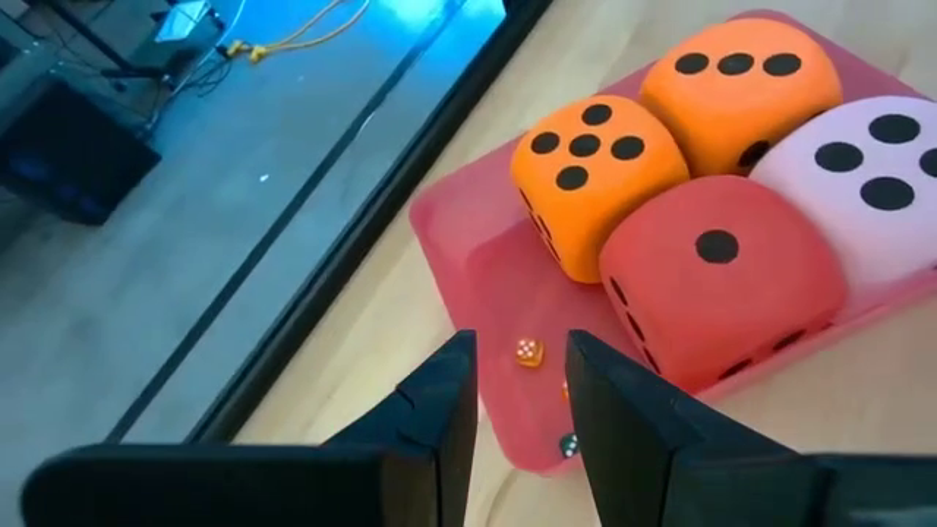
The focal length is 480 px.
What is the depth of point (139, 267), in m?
1.85
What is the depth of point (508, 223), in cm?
35.1
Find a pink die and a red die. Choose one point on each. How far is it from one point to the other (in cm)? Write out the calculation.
Pink die: at (851, 167), depth ≈ 21.0 cm
Red die: at (723, 280), depth ≈ 20.4 cm
Offset in the image plane ≈ 7.9 cm
Depth offset = 21.0 - 20.4 = 0.6 cm
Straight-line distance = sqrt(offset in the image plane^2 + depth offset^2) = sqrt(7.9^2 + 0.6^2) = 7.9 cm
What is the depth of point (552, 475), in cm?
26.0
